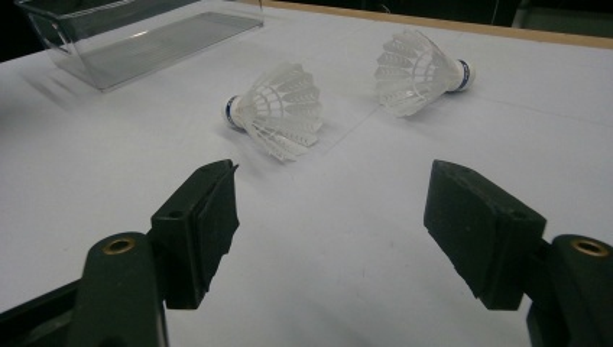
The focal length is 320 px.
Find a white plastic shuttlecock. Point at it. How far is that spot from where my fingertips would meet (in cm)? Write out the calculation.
Where the fingertips would meet: pixel (330, 191), depth ≈ 11.2 cm
White plastic shuttlecock: pixel (418, 74), depth ≈ 24.6 cm
Ahead = object depth − fingertip depth = 24.6 − 11.2 = 13.4 cm
Right of the fingertips ≈ 8.0 cm
Down from the fingertips ≈ -8.4 cm
Distance = √(ahead² + right² + down²) = √(13.4² + 8.0² + (-8.4)²) = 17.7 cm
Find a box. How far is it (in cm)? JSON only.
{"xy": [112, 39], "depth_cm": 31.6}
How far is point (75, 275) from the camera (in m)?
0.17
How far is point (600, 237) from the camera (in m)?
0.15
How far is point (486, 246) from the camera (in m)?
0.07
